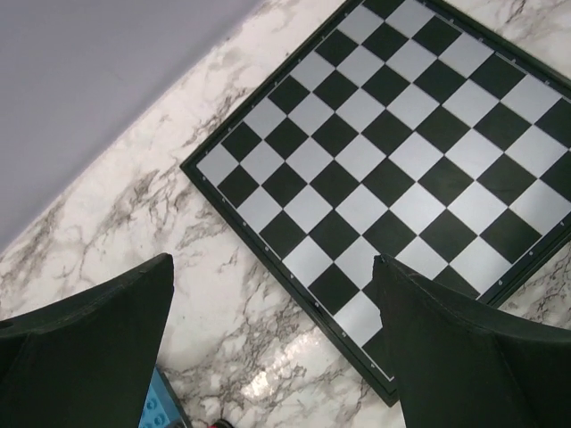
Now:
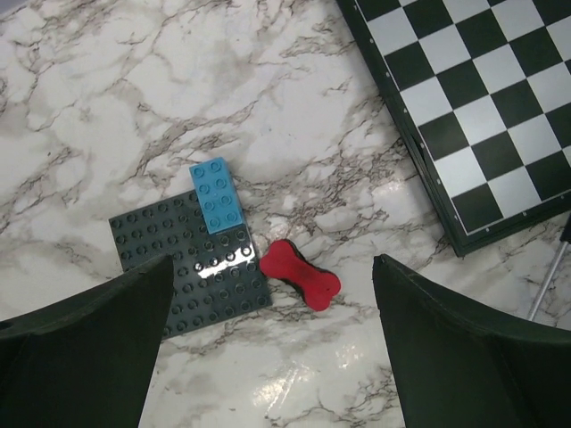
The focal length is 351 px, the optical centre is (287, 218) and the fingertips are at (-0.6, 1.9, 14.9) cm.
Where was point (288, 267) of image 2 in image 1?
out of view
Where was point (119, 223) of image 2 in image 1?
out of view
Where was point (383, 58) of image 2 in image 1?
[258, 235]
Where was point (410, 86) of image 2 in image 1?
[289, 251]
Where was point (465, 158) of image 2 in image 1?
[358, 302]
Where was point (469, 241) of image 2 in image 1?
[393, 387]
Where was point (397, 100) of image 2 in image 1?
[282, 269]
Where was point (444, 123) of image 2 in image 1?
[330, 276]
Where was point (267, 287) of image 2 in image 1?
out of view
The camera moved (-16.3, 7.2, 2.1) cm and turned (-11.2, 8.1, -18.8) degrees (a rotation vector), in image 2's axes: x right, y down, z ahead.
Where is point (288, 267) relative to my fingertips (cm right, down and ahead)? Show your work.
In image 1: out of view, so can't triangulate
Depth by eye ≈ 31.7 cm
Right of the camera = (x - centre x) × depth / focal length = (288 - 287) × 31.7 / 351 = 0.1 cm
Down from the camera = (y - centre y) × depth / focal length = (267 - 218) × 31.7 / 351 = 4.4 cm
From the fingertips = (right, down, depth) - fingertips = (0.1, 4.4, 31.7) - (-0.6, 1.9, 14.9) = (0.7, 2.5, 16.8) cm
Would closing now pinch that exact spot? no
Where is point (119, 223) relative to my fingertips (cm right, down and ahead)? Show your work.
In image 1: out of view, so can't triangulate
Depth by eye ≈ 33.5 cm
Right of the camera ≈ -16.2 cm
Down from the camera ≈ 0.5 cm
From the fingertips = (right, down, depth) - fingertips = (-16.2, 0.5, 33.5) - (-0.6, 1.9, 14.9) = (-15.6, -1.4, 18.6) cm
Would closing now pinch that exact spot? no
